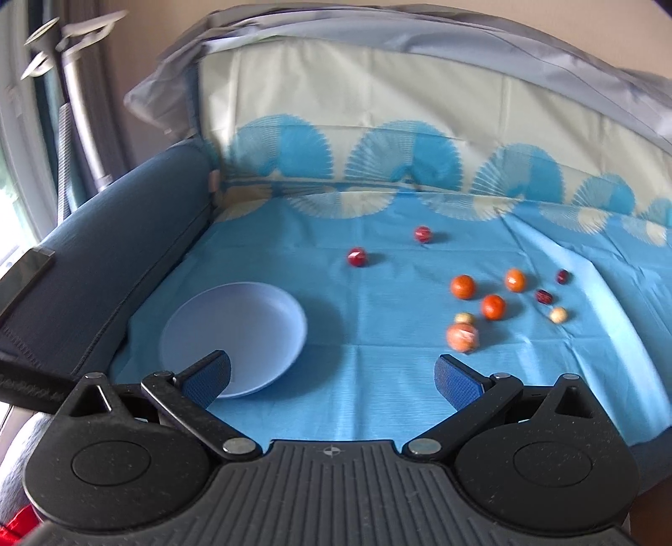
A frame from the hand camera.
viewer distance to pixel (x=242, y=297) ... 44.9 cm.
pixel (x=546, y=358) distance from lens ... 34.2 cm.
dist pixel (x=546, y=358) to pixel (x=545, y=405) ... 36.7 cm.
pixel (x=462, y=251) camera range ... 53.3 cm.
depth reading for pixel (x=545, y=405) ... 6.4 cm.
pixel (x=486, y=185) z distance from camera ... 65.4 cm.
pixel (x=241, y=200) camera range ... 73.3 cm.
pixel (x=573, y=278) camera range ... 45.4 cm.
